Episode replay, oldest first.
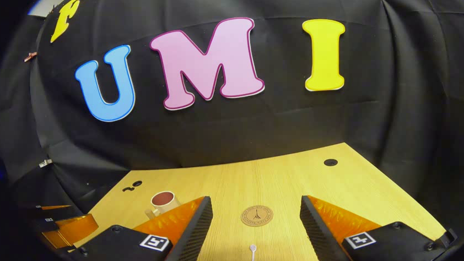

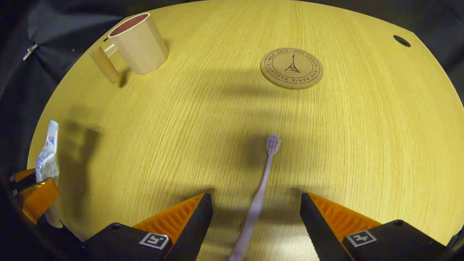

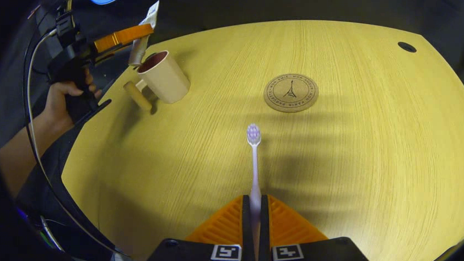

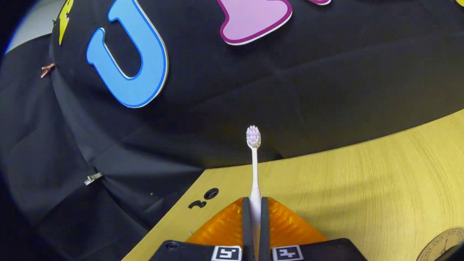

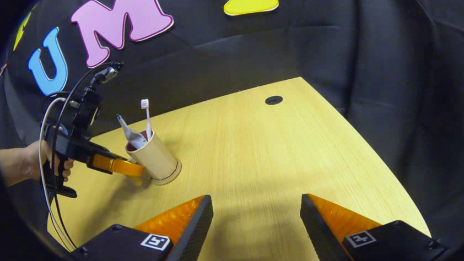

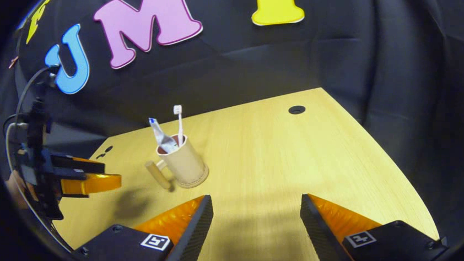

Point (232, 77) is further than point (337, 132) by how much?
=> Around 0.196 m.
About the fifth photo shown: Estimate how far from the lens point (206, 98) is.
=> Around 0.627 m.
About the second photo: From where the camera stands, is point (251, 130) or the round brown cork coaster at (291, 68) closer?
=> Point (251, 130).
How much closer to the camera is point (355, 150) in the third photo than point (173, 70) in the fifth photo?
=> 0.335 m.
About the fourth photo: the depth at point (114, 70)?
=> Around 0.359 m.
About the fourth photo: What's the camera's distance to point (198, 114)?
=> Around 0.394 m.
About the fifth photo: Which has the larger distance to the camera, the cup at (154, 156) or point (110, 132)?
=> Point (110, 132).
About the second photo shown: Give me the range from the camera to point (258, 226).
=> Around 0.153 m.
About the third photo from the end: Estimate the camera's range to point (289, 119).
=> Around 0.335 m.
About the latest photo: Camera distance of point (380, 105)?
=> Around 0.476 m.
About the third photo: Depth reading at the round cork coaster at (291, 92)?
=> Around 0.281 m.
